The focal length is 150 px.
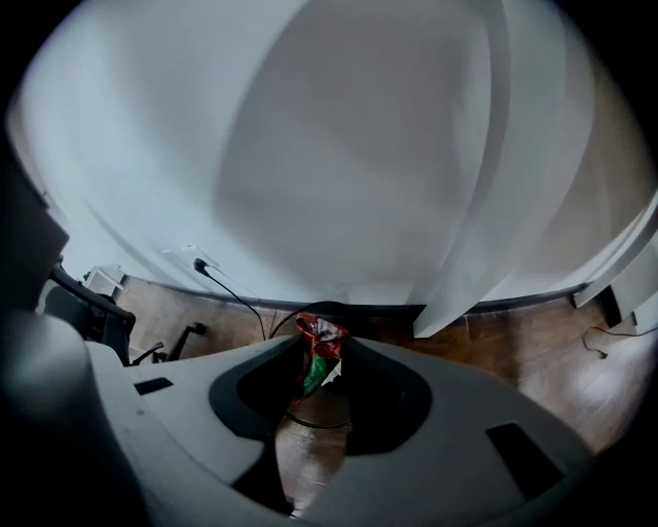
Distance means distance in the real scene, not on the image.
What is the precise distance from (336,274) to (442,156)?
0.268 m

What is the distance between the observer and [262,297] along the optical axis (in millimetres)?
537

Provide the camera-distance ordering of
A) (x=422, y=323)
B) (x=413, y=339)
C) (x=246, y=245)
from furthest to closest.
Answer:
(x=413, y=339)
(x=422, y=323)
(x=246, y=245)

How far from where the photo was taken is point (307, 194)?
0.180m

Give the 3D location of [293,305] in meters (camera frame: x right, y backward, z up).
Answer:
(-0.132, -0.541, -0.161)

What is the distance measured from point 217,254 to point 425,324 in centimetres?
55.8

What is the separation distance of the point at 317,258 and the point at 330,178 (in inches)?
6.28

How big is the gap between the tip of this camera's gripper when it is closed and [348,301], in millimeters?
347

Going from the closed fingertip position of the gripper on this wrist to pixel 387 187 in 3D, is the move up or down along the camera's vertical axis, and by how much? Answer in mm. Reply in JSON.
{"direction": "up", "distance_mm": 135}

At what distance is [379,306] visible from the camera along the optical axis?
0.443 m

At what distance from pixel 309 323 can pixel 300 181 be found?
0.153 m

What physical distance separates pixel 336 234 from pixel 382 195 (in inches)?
3.55

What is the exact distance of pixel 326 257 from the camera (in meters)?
0.283

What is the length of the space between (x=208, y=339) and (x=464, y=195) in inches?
38.25

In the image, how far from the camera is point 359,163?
14.1 centimetres

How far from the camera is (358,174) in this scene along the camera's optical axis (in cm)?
15.1

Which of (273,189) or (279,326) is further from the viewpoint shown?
(279,326)

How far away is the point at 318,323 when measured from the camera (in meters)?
0.103

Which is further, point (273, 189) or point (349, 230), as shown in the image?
point (349, 230)

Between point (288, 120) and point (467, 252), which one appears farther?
point (467, 252)

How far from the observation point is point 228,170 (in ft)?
0.525

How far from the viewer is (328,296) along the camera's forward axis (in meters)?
0.435

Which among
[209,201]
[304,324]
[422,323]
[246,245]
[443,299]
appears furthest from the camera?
[422,323]

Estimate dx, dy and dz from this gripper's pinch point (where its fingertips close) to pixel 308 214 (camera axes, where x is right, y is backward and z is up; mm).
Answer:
(-22, -100, 117)

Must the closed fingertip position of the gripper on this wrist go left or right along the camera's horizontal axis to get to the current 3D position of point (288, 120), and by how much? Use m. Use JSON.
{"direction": "left", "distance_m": 0.032}

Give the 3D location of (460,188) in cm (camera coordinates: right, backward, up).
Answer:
(14.8, -13.4, 8.2)

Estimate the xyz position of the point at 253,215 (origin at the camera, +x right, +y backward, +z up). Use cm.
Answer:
(-11.9, -22.2, 7.1)
